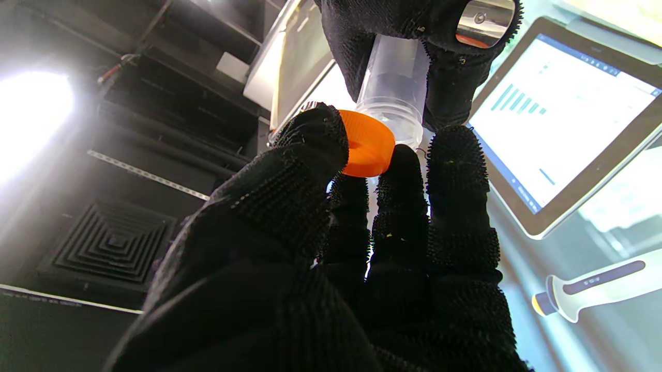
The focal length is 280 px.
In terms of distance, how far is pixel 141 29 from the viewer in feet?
10.694

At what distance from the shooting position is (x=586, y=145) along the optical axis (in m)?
0.570

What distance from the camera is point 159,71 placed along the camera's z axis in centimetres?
302.1

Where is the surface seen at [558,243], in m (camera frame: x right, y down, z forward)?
(0.447, 0.112, 0.542)

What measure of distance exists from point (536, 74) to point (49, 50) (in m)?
3.921

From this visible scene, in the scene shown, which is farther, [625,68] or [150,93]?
[150,93]

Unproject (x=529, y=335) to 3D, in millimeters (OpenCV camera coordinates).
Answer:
(380, 284, 527)

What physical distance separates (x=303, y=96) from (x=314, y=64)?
19.1 centimetres

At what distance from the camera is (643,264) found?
442 millimetres

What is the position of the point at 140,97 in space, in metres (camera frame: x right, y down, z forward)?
(-1.992, -0.935, 2.991)

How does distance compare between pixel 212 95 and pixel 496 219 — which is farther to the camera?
pixel 212 95

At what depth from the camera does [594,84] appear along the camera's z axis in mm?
600

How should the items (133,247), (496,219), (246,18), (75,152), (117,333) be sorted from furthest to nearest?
1. (246,18)
2. (75,152)
3. (133,247)
4. (117,333)
5. (496,219)

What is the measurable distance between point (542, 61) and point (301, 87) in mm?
1034

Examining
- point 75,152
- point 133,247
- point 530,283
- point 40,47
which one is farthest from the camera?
point 40,47

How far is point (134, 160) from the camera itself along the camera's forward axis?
7.719ft

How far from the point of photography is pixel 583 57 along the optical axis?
635 millimetres

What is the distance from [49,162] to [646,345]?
295.4 centimetres

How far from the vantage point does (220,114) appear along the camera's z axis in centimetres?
328.1

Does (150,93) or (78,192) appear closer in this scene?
(78,192)

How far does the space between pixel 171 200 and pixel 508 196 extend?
2277 mm

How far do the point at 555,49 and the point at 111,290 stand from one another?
2.229 metres

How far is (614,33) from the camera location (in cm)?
60.3
